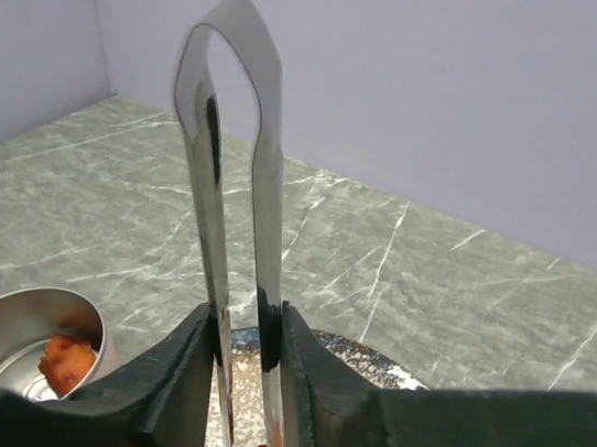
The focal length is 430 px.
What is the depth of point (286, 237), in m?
0.483
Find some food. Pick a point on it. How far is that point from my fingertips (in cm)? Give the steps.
Where the fingertips would meet: pixel (246, 315), depth: about 14.9 cm
Food: pixel (66, 363), depth: about 32.8 cm
Ahead = object depth - fingertip depth = 32.8 - 14.9 = 17.9 cm
Right of the fingertips: about -14.3 cm
Down from the fingertips: about 5.9 cm
Distance = sqrt(ahead^2 + right^2 + down^2) = sqrt(17.9^2 + (-14.3)^2 + 5.9^2) = 23.7 cm
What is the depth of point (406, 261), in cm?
45.9
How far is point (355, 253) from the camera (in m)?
0.466
